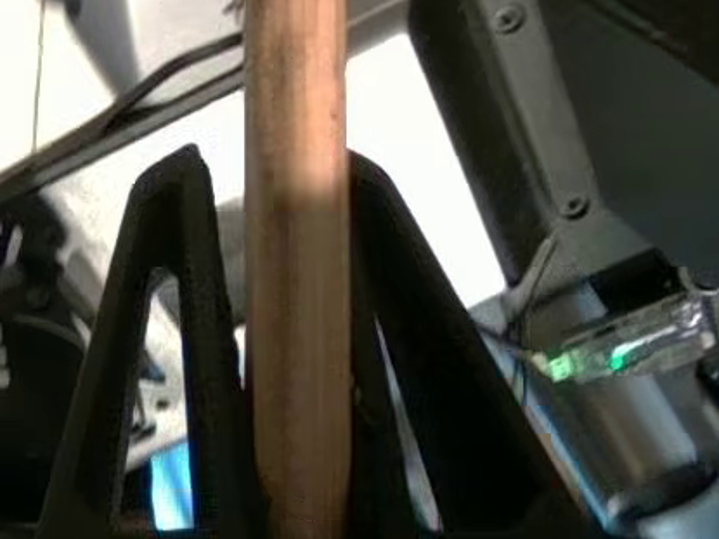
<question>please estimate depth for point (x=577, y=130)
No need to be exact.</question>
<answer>Maybe 44cm.</answer>
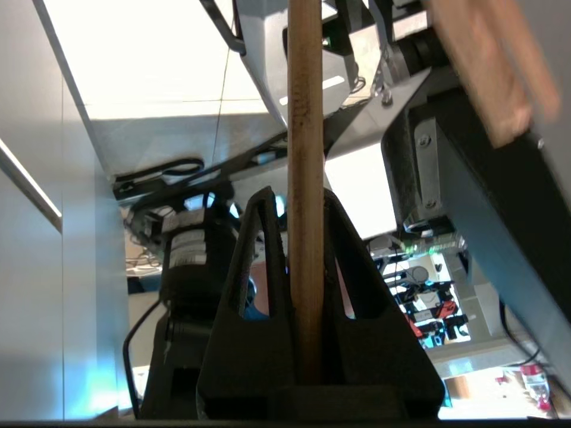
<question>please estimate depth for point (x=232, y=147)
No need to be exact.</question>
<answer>Maybe 131cm.</answer>
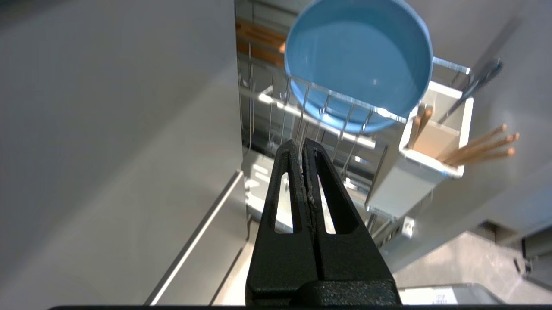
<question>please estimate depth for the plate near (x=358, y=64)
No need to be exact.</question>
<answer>Maybe 42cm.</answer>
